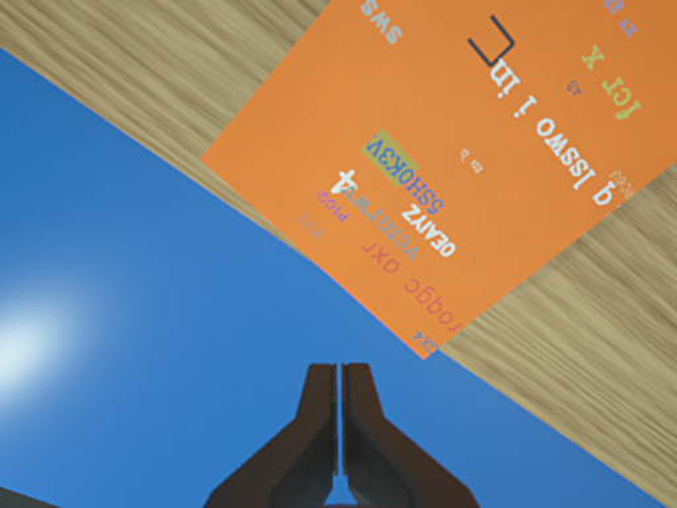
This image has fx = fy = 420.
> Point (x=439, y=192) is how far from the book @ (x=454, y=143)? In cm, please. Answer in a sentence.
As the crow flies, the book @ (x=454, y=143) to point (x=439, y=192) is 2.3 cm.
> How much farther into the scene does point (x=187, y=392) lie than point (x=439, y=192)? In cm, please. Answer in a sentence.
The depth gap between point (x=439, y=192) and the farther point (x=187, y=392) is 9.3 cm.
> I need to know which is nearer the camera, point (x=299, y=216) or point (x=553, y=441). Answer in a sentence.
Measured from the camera, the closer of point (x=299, y=216) and point (x=553, y=441) is point (x=299, y=216).
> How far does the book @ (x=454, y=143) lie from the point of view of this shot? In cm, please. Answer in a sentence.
The distance between the lens and the book @ (x=454, y=143) is 18.8 cm.
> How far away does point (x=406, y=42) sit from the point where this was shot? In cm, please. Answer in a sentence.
From the viewpoint of this photo, point (x=406, y=42) is 17.4 cm away.
